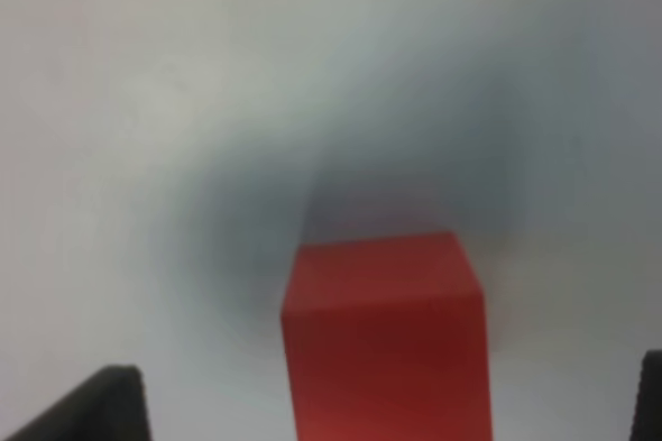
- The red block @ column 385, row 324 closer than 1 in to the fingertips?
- Yep.
